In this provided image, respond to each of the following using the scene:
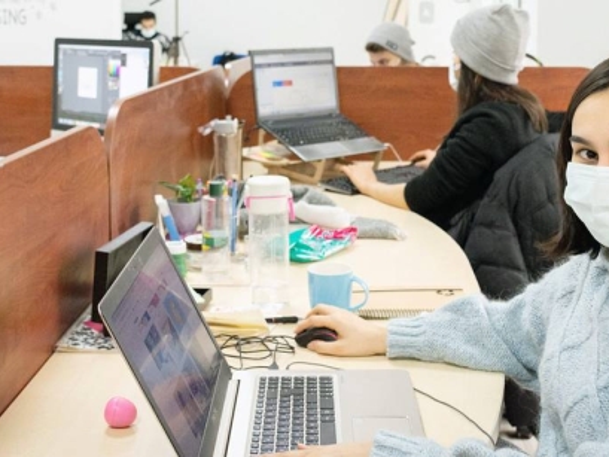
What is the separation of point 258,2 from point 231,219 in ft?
16.6

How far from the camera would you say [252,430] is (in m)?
1.25

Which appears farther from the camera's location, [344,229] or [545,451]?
[344,229]

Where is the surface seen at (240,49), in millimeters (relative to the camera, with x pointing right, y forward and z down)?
(-488, 7007, -1360)

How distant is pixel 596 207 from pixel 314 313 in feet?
1.84

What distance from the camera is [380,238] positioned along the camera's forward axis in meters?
2.34

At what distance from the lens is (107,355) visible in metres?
1.52

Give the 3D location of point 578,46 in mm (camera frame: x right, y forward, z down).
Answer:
(1322, 4459, -877)

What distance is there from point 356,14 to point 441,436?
19.3ft

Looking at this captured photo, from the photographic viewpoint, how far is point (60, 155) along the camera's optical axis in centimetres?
154

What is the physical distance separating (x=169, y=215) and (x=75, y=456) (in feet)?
3.12

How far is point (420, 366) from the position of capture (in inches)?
59.3

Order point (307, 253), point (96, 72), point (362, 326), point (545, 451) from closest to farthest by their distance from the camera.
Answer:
point (545, 451)
point (362, 326)
point (307, 253)
point (96, 72)

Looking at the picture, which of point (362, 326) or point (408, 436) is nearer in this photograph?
point (408, 436)

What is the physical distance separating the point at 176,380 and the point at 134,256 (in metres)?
0.16

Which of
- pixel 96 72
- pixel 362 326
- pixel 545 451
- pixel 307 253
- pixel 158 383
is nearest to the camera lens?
pixel 158 383

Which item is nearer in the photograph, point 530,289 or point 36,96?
point 530,289

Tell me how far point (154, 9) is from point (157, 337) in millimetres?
6191

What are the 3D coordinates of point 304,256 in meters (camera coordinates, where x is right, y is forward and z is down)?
(0.00, 2.10, 0.06)

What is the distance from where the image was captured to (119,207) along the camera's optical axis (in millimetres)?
1910

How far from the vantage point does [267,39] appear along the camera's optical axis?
22.8ft

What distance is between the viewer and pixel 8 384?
4.30ft

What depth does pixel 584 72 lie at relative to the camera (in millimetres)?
3359
